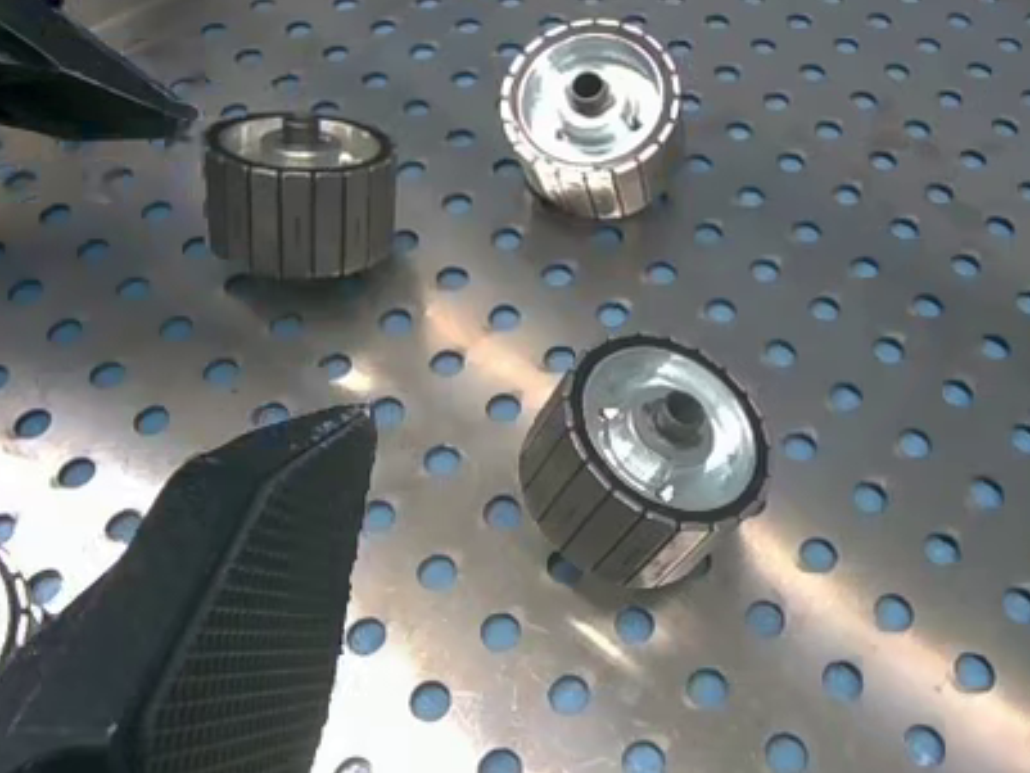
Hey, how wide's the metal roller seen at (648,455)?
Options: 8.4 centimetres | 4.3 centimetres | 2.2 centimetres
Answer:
4.3 centimetres
